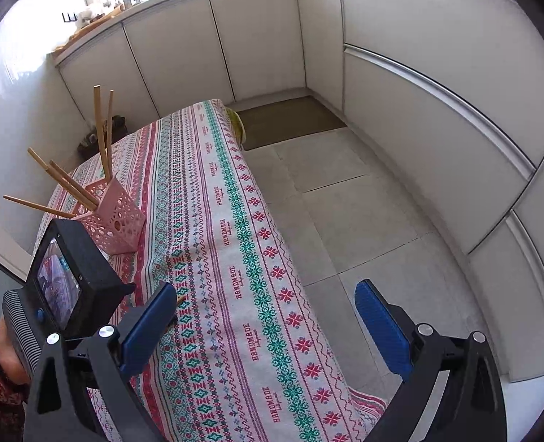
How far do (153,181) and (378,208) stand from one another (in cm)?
62.9

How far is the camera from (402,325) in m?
0.069

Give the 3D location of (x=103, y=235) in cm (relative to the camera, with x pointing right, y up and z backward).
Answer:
(-23.7, -2.0, -24.8)

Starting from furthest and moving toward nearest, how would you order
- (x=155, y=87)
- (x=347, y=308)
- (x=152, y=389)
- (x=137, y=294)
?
(x=155, y=87), (x=347, y=308), (x=137, y=294), (x=152, y=389)

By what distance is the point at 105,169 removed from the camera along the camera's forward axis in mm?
231

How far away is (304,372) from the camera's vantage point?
175 mm

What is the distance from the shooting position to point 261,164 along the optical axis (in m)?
0.844

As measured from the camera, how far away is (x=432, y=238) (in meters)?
0.562

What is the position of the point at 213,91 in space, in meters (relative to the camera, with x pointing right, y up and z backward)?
(-0.291, 0.656, -0.962)

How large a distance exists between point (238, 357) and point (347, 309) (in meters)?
0.385

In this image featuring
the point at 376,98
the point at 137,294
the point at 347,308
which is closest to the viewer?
the point at 137,294

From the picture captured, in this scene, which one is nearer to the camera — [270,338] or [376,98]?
[270,338]

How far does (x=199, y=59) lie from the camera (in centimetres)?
80.4

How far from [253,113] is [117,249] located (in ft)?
3.434

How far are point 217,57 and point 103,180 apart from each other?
35.81 inches

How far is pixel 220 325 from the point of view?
0.215m

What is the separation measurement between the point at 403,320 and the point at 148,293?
0.283m

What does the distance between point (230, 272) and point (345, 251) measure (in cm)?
42.2

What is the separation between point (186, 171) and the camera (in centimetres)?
38.2

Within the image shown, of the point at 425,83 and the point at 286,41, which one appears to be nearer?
the point at 425,83

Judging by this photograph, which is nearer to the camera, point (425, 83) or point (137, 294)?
point (137, 294)

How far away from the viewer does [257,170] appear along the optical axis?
0.823 metres

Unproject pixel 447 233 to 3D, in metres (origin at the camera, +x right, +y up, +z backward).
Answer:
(0.520, -0.037, -0.509)
